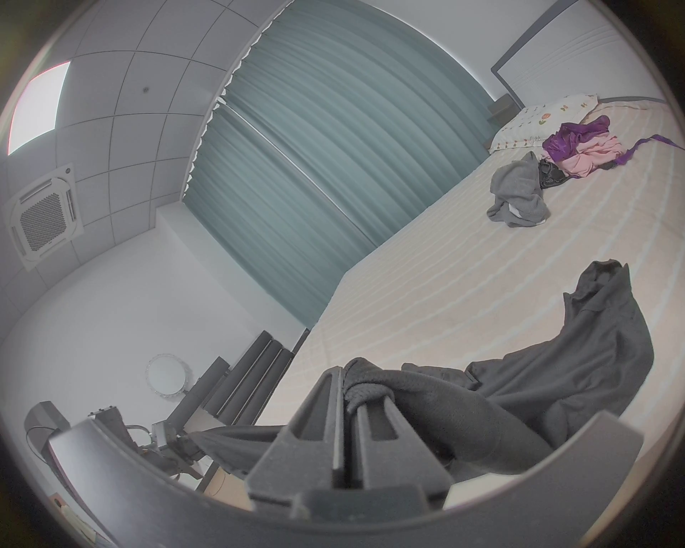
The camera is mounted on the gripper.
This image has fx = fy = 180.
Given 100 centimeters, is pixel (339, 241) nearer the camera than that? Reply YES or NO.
NO
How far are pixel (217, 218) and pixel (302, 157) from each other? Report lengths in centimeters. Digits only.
152.4
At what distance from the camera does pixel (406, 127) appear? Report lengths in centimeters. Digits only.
119.8
